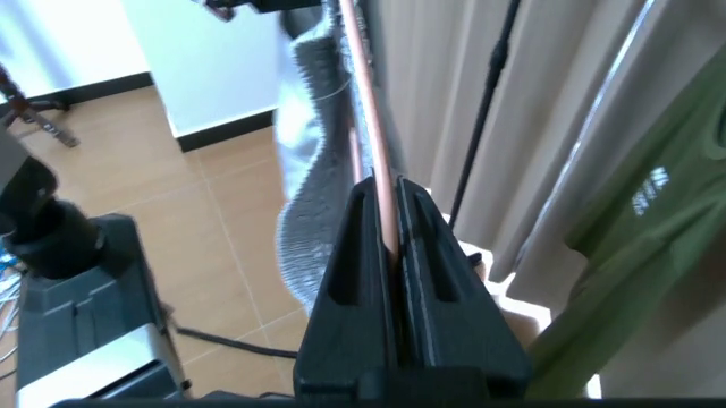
the point at (462, 105) camera depth ... 108.3 cm
the point at (526, 85) camera depth ... 84.3 cm
the point at (102, 116) camera depth ... 205.0 cm
the point at (487, 176) camera depth ... 108.6 cm
the point at (210, 57) camera depth ... 165.3 cm
the point at (661, 211) camera depth ... 44.9 cm
